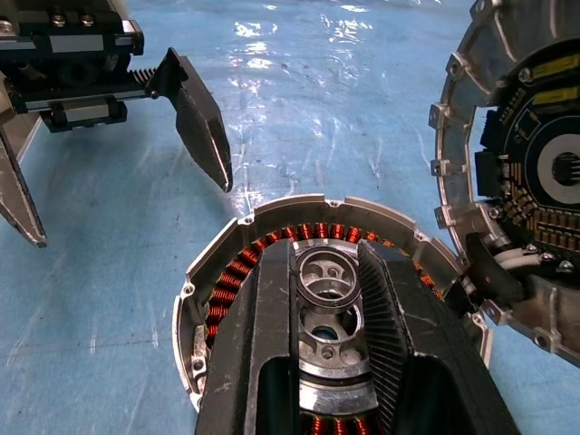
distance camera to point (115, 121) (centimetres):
18.4
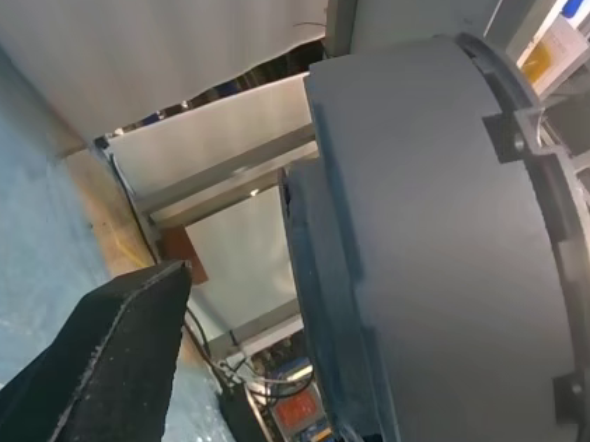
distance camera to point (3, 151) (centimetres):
48.1
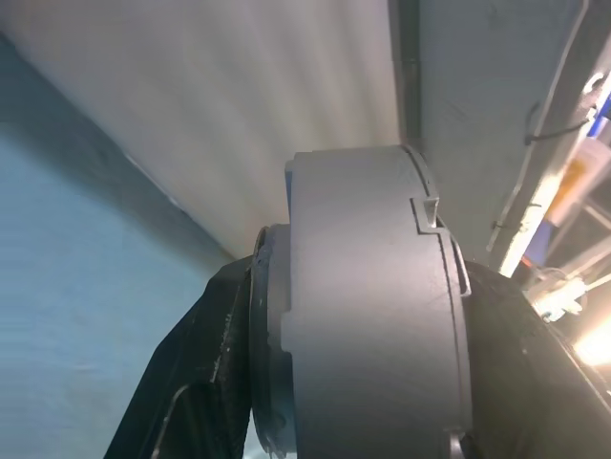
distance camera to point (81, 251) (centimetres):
30.4
